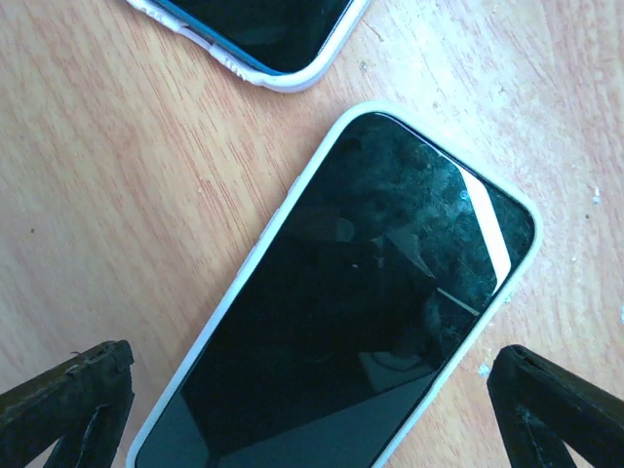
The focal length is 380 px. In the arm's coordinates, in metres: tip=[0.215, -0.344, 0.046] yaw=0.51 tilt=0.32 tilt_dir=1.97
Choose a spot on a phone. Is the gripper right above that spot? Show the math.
Phone: pixel (395, 246)
Going straight down, the gripper lands at: (308, 323)
Gap right in the picture ≈ 0.027 m
Gap up in the picture ≈ 0.026 m
Picture right, in the arm's axes = (cos(yaw), sin(yaw)) = (cos(0.51), sin(0.51)) = (0.873, 0.488)
Picture up, in the arm's axes = (-sin(yaw), cos(yaw)) = (-0.488, 0.873)
Move = gap right · picture right + gap up · picture up = 0.027 · (0.873, 0.488) + 0.026 · (-0.488, 0.873) = (0.011, 0.036) m
New position = tip + move = (0.215, -0.344) + (0.011, 0.036) = (0.226, -0.308) m
Length of the move = √(0.011² + 0.036²) = 0.038 m
Lined up (within 0.02 m)? 0.038 ≥ 0.02, so no
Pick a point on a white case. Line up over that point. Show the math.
White case: pixel (384, 107)
Going straight down, the gripper lands at: (308, 323)
Gap right in the picture ≈ 0.022 m
Gap up in the picture ≈ 0.068 m
Picture right, in the arm's axes = (cos(yaw), sin(yaw)) = (cos(0.51), sin(0.51)) = (0.873, 0.488)
Picture up, in the arm's axes = (-sin(yaw), cos(yaw)) = (-0.488, 0.873)
Move = gap right · picture right + gap up · picture up = 0.022 · (0.873, 0.488) + 0.068 · (-0.488, 0.873) = (-0.014, 0.070) m
New position = tip + move = (0.215, -0.344) + (-0.014, 0.070) = (0.201, -0.274) m
Length of the move = √((-0.014)² + 0.070²) = 0.071 m
Lined up before the move (within 0.02 m)? 0.071 ≥ 0.02, so no
